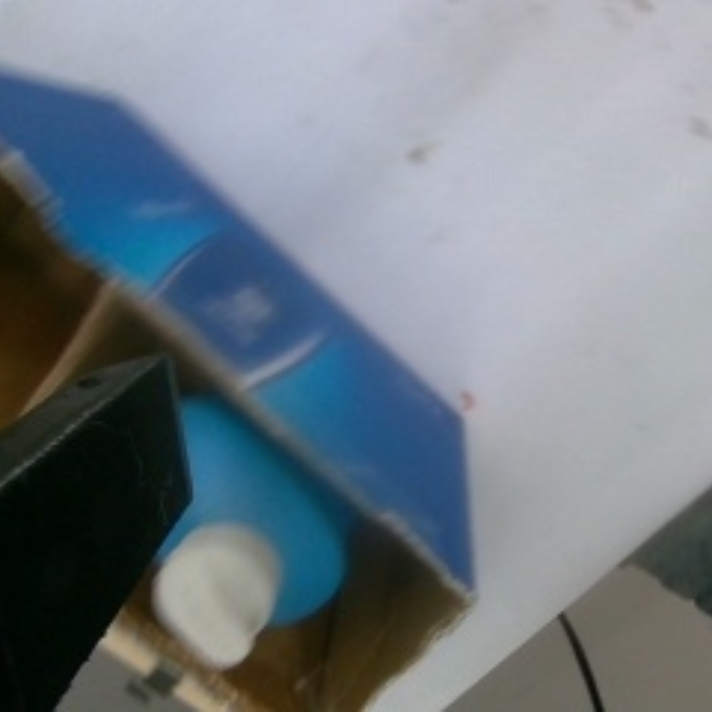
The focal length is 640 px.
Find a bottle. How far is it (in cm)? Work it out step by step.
Location: (250, 535)
Edges: (236, 663), (270, 443)
Size in the image = √((270 - 236)² + (663 - 443)²) = 223 px
Actual size ≈ 6.4 cm
Depth = focal length × actual size / size in the image = 640 × 6.4 / 223 = 18.4 cm
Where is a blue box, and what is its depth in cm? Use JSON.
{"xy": [295, 369], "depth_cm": 23.2}
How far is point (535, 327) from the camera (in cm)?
35.2
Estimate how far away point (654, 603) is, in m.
1.129
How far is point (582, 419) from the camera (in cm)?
36.7
